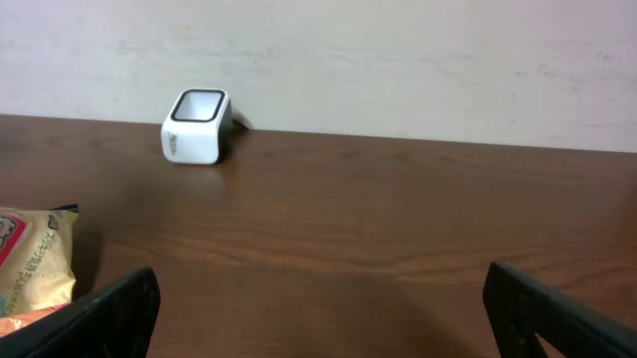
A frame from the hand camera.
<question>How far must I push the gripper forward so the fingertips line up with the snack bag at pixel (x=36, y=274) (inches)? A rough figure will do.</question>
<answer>5in</answer>
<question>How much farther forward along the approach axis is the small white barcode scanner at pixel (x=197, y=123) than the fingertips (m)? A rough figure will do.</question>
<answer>0.39m</answer>
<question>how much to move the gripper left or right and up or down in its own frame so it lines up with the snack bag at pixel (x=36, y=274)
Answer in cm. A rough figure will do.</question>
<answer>23cm left, 11cm down</answer>
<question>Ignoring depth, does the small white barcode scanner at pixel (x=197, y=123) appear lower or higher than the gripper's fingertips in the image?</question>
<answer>higher</answer>
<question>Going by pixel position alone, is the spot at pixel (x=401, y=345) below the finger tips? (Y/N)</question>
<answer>Y</answer>
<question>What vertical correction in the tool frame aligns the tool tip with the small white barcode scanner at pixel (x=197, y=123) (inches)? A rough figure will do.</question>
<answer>2in down</answer>
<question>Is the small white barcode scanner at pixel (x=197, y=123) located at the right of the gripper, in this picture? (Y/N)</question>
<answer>N</answer>
